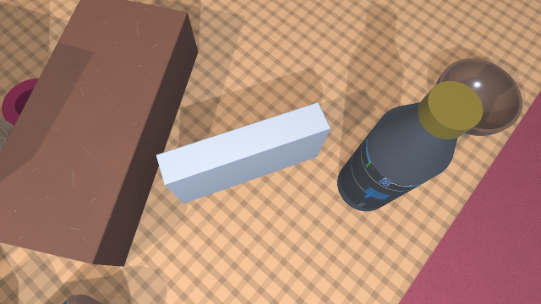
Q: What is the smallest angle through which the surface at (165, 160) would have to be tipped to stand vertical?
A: 90°.
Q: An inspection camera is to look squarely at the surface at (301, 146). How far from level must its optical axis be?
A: 0°.
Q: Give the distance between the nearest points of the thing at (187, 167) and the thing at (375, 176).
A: 28 millimetres.
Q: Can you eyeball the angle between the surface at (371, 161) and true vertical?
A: 0°.
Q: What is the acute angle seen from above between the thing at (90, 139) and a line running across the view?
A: 78°.
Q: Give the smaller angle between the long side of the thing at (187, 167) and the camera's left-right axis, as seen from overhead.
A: 21°.
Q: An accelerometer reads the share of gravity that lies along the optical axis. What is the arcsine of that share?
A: 70°.
